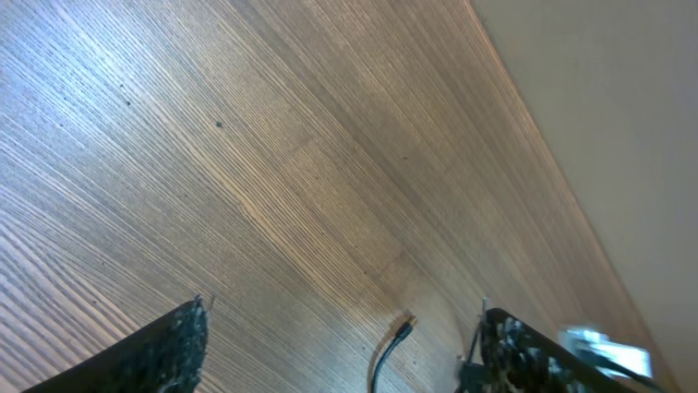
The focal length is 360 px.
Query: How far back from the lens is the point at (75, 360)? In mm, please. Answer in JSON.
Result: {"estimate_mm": 270}
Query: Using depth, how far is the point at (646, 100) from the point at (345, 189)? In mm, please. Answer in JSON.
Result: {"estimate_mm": 351}
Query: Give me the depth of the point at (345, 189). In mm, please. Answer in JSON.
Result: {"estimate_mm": 372}
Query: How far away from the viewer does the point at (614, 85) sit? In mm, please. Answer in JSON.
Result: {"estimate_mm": 402}
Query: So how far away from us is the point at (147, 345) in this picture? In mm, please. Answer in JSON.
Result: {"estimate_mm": 68}
